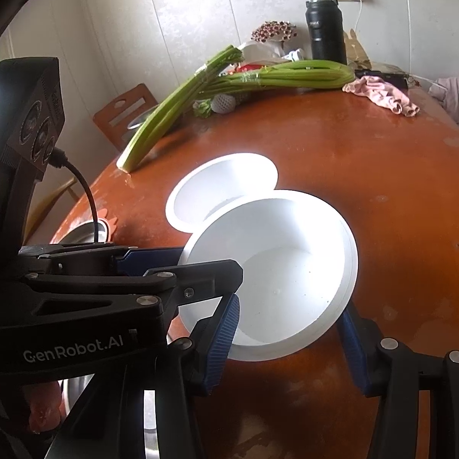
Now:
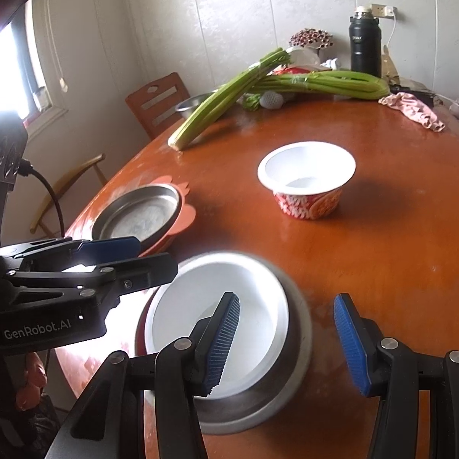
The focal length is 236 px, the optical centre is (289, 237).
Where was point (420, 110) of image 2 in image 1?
[388, 94]
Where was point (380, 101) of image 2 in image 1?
[343, 88]
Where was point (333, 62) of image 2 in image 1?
[296, 53]
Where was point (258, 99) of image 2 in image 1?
[209, 104]
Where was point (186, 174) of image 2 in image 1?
[130, 200]
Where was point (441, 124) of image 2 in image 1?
[414, 107]
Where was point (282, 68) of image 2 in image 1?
[233, 67]
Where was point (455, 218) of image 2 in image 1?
[430, 230]
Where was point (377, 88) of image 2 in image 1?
[340, 75]
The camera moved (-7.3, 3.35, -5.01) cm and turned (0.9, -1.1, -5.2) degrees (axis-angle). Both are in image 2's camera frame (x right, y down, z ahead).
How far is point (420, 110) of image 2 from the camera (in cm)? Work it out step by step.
Same point in image 1: (388, 94)
Lens distortion: too large to triangulate
Depth ≈ 44.7 cm
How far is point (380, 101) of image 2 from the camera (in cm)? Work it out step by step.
Same point in image 1: (343, 88)
Lens distortion: too large to triangulate
Depth ≈ 52.7 cm
